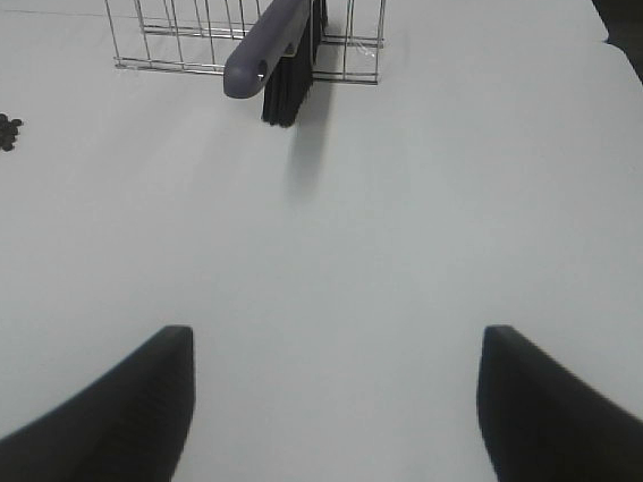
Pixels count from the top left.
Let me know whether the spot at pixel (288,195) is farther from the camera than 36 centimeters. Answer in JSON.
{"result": true}
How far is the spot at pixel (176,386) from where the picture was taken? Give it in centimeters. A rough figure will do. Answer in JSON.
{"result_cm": 10}
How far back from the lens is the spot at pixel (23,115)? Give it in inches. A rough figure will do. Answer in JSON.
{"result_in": 23}
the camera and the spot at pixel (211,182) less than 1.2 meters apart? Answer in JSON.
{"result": true}
